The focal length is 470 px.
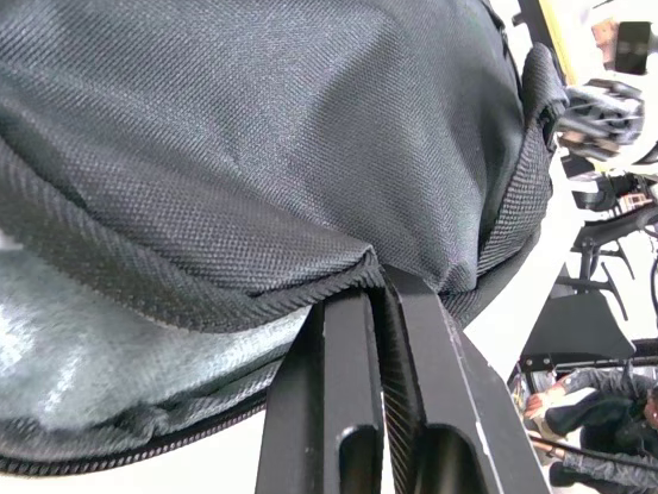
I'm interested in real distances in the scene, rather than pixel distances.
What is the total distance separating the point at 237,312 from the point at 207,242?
0.012 m

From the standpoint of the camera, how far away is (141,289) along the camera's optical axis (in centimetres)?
6.6

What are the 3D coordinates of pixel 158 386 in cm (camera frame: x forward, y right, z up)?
(9.8, -3.6, -2.9)

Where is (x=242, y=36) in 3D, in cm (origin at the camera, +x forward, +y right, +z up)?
(9.6, -1.8, 4.4)

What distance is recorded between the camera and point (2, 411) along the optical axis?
0.278ft

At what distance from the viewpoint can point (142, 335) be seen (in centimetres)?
9.2

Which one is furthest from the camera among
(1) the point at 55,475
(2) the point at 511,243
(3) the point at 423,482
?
(2) the point at 511,243

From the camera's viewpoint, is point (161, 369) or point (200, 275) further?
point (161, 369)

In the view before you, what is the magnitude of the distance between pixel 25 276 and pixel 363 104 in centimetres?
8.1

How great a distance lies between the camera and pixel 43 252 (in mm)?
66

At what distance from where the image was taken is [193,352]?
0.099 m

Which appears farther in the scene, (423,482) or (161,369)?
(161,369)

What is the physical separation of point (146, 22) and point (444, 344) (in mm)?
77

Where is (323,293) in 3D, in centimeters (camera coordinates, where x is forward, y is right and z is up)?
(7.4, -0.1, -0.7)

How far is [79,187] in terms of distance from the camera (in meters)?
0.069

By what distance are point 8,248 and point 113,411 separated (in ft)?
0.127

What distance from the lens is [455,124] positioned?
0.436ft

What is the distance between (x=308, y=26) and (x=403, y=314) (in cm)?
7.2

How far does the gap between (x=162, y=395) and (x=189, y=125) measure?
0.057 metres

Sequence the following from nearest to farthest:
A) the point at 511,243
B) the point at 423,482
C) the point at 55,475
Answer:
1. the point at 423,482
2. the point at 55,475
3. the point at 511,243

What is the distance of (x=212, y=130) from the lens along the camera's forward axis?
0.091 m

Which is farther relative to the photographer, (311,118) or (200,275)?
(311,118)

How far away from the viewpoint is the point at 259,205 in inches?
3.61
